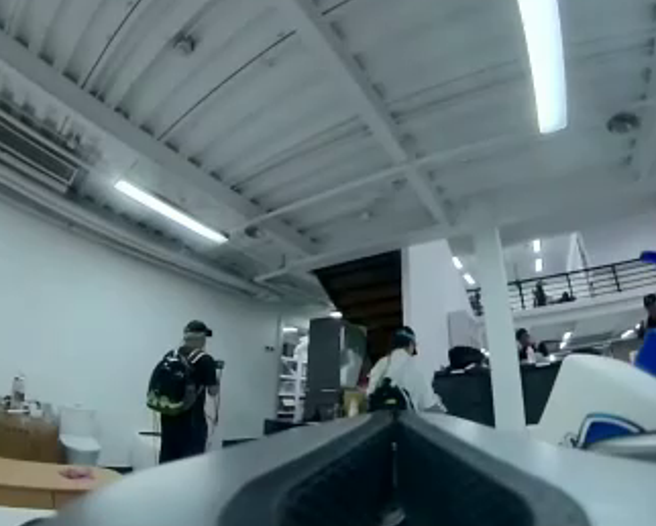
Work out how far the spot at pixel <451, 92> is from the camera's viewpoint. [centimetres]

173.6 centimetres

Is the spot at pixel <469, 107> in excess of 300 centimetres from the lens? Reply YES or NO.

NO

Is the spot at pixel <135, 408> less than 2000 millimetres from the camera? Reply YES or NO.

NO

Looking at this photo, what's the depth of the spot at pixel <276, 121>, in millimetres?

2171 millimetres

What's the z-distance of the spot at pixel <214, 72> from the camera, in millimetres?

1814 millimetres

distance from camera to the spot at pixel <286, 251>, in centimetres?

400.7 centimetres

